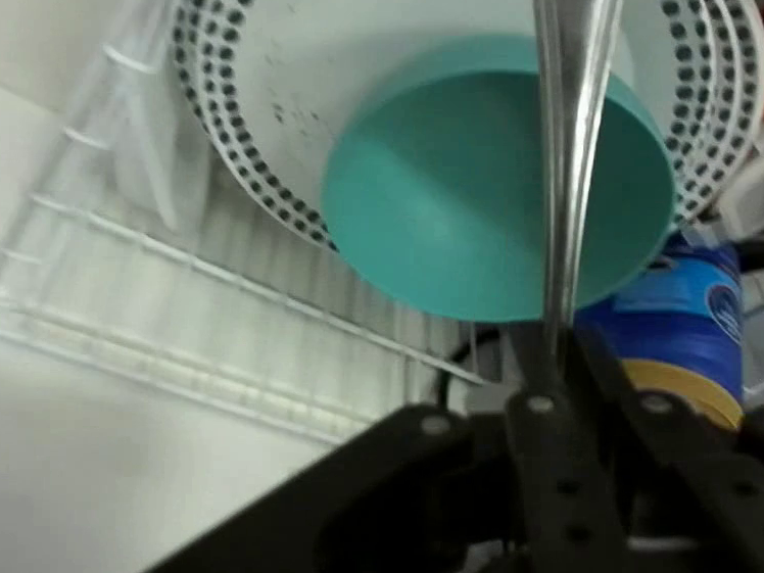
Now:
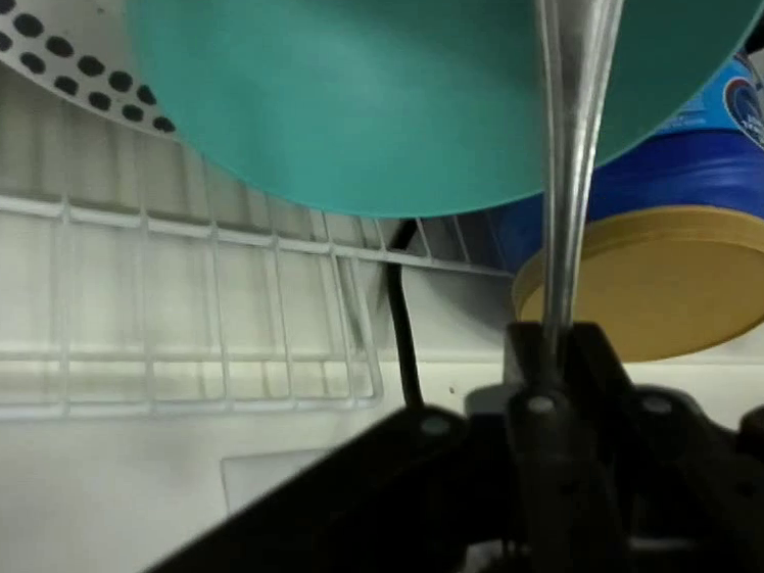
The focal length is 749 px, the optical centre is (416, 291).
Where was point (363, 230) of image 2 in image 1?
[429, 343]
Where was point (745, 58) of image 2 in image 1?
[734, 272]
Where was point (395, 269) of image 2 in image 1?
[447, 376]
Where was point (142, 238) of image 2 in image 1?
[279, 309]
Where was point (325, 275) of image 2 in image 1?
[394, 366]
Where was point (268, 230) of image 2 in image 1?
[362, 324]
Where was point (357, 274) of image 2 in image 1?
[418, 372]
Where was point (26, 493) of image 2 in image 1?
[169, 448]
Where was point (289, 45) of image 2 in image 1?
[400, 202]
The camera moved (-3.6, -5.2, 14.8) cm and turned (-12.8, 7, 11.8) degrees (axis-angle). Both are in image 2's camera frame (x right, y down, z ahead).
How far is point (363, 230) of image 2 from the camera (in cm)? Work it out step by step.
Same point in image 1: (429, 343)
Lens distortion: small
Without the rotation = (429, 343) rotated by (12.8, -7, -11.8) degrees = (330, 181)
Shift in y = 181 - 230 = -49 px
Pixels from centre = 181 - 291 = -110 px
Depth = (focal length × move down - pixels from centre × move ahead) / shift = (749 × (-5.2) - (-110) × 14.8) / (-49) = (-3894.8 - (-1628)) / (-49) = -2266.8 / (-49) = 46.3 cm
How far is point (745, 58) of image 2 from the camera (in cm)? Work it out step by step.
Same point in image 1: (734, 272)
Lens distortion: small
Without the rotation = (734, 272) rotated by (12.8, -7, -11.8) degrees = (614, 50)
Shift in x = 614 - 745 = -131 px
Pixels from centre = 614 - 416 = 198 px
Depth = (focal length × move right - pixels from centre × move ahead) / shift = (749 × (-3.6) - 198 × 14.8) / (-131) = (-2696.4 - 2930.4) / (-131) = -5626.8 / (-131) = 43.0 cm
